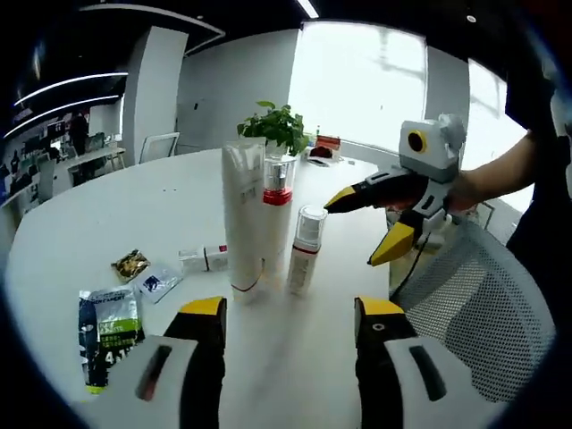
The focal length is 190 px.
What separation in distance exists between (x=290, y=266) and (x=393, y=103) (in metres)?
2.502

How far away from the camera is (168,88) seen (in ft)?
6.283

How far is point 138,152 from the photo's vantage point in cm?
189.8

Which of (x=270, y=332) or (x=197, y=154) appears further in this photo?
(x=197, y=154)

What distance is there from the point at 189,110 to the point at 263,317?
3.772m

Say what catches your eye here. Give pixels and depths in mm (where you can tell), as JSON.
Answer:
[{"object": "small spray bottle", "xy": [307, 251], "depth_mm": 197}, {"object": "red-collared pump bottle", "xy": [278, 207], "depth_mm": 203}, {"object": "small tube", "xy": [204, 258], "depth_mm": 243}, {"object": "tall white tube", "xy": [243, 219], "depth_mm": 159}, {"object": "white table", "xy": [89, 232]}]

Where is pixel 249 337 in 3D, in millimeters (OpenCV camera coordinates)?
(-45, 136, 173)

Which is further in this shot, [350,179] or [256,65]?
[256,65]

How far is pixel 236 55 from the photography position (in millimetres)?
2175

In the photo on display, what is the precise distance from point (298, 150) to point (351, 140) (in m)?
1.509

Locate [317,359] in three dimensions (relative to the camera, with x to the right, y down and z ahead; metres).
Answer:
(0.029, 0.155, 0.156)

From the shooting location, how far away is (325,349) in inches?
6.62

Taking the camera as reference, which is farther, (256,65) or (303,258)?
(256,65)

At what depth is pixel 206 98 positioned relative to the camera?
2.604 meters

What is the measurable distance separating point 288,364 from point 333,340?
62mm

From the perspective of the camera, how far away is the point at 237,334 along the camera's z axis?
0.173 m

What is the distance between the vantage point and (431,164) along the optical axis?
6.42 inches

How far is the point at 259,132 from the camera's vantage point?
0.907 meters
